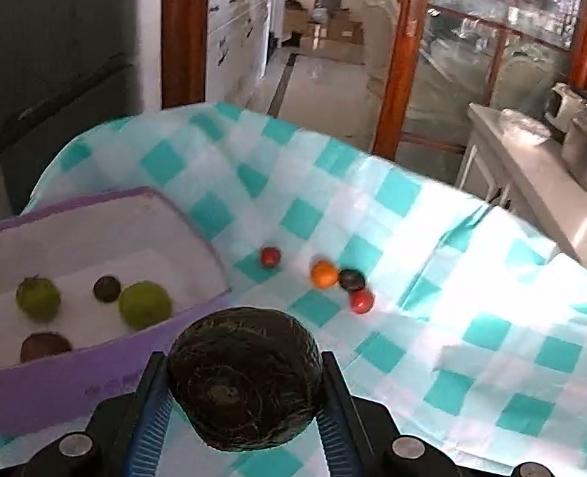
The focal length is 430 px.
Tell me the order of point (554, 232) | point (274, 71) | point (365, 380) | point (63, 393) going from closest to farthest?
point (63, 393), point (365, 380), point (554, 232), point (274, 71)

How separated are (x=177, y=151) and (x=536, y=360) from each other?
1.939 feet

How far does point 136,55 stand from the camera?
49.85 inches

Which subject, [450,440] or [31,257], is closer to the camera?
[450,440]

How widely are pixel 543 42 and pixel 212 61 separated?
1.37 m

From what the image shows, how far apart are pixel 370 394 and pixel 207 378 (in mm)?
440

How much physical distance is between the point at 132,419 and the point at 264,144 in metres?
0.66

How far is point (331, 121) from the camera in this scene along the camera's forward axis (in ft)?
10.13

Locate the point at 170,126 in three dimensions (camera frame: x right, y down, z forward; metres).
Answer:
(-0.185, -0.173, 0.628)

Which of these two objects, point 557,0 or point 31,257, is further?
point 557,0

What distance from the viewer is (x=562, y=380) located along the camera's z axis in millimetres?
432

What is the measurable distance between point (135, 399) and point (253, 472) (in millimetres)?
370

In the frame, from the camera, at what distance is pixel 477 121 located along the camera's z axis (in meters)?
1.20

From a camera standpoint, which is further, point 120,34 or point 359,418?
point 120,34

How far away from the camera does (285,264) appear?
2.194 ft

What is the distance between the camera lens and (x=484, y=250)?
0.56m

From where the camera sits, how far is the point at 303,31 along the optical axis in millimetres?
5184

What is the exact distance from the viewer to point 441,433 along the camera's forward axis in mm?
460

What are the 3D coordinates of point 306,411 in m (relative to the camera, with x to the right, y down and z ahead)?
(0.004, 0.044, 0.105)

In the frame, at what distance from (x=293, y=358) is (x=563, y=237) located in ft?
2.60

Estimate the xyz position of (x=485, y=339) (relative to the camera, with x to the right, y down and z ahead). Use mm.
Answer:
(268, 134, 544)

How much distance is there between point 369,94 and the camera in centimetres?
264.7

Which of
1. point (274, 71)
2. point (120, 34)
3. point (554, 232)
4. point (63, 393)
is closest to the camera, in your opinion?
point (63, 393)
